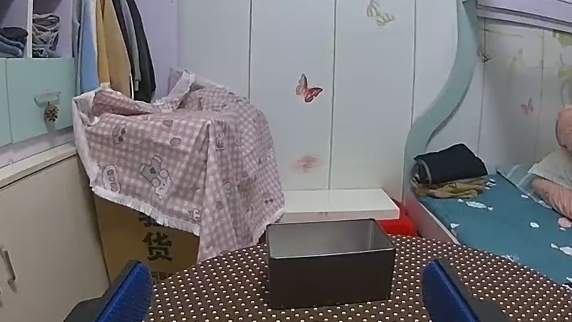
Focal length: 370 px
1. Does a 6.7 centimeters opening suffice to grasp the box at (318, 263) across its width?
No
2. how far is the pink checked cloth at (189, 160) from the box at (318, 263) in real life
Roughly 70.4 centimeters
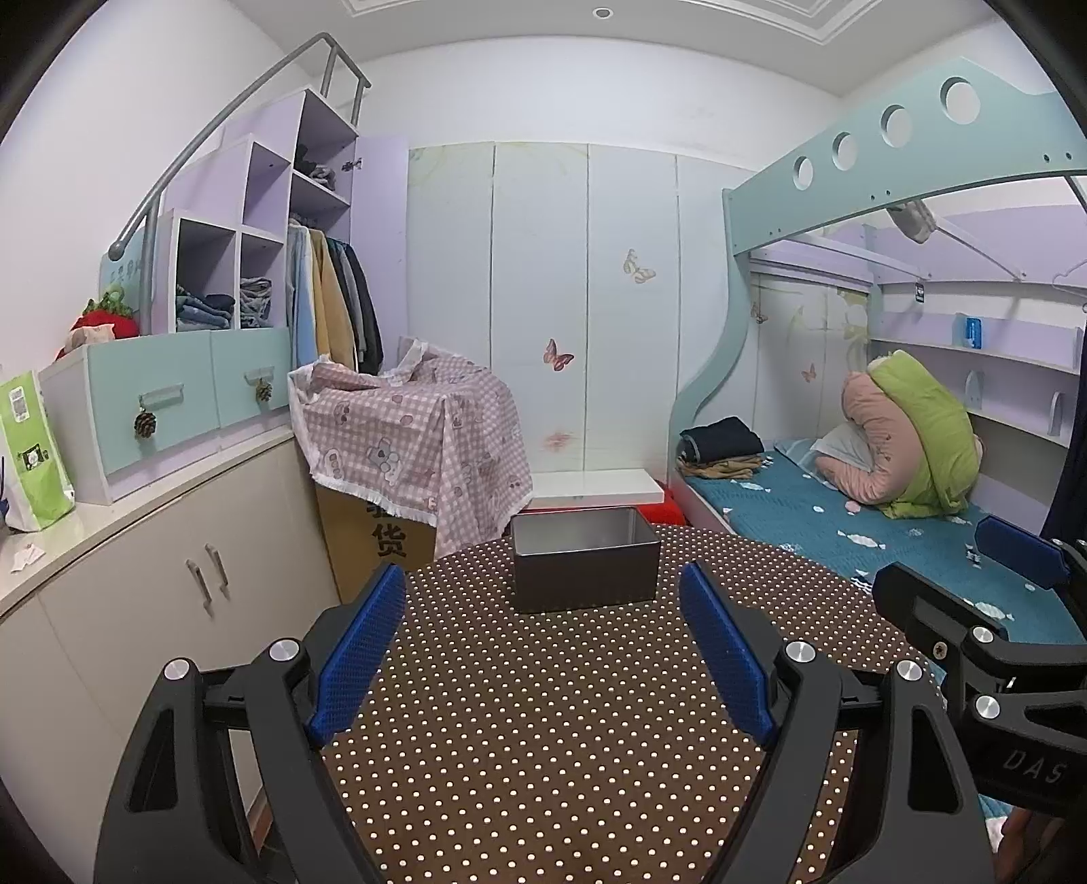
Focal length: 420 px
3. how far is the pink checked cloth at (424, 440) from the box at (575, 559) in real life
Roughly 70.4 centimeters
